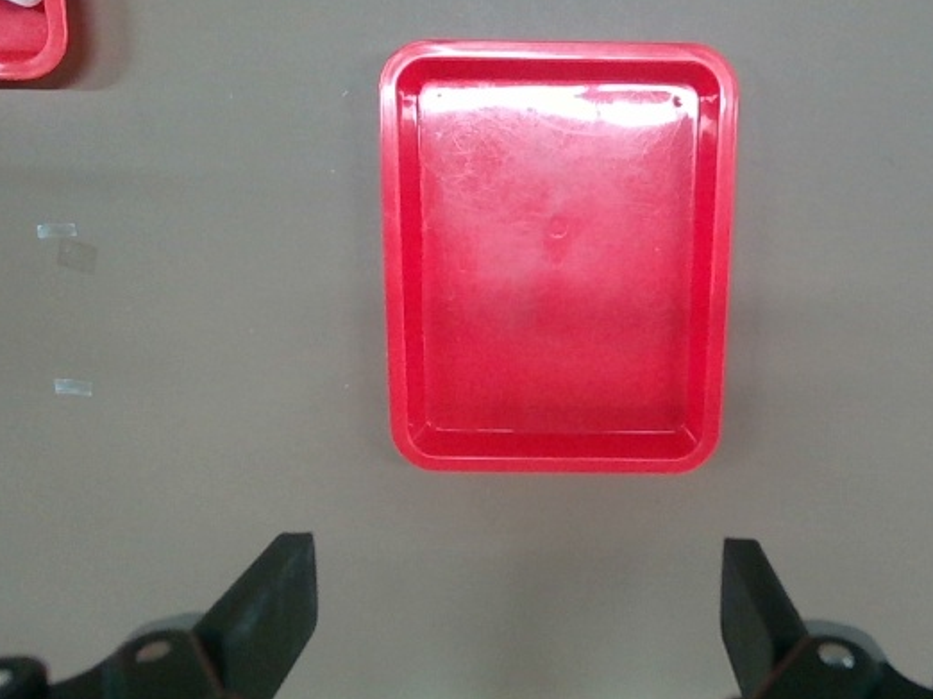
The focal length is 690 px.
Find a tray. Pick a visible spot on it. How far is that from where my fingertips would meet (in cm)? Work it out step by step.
Where the fingertips would meet: pixel (525, 553), depth ≈ 16.4 cm
Tray: pixel (560, 172), depth ≈ 54.3 cm
Ahead = object depth − fingertip depth = 54.3 − 16.4 = 37.9 cm
Right of the fingertips ≈ 0.2 cm
Down from the fingertips ≈ -16.1 cm
Total distance = √(ahead² + right² + down²) = √(37.9² + 0.2² + (-16.1)²) = 41.2 cm
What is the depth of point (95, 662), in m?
0.620
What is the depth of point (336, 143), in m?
0.539
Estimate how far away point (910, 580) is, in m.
0.608
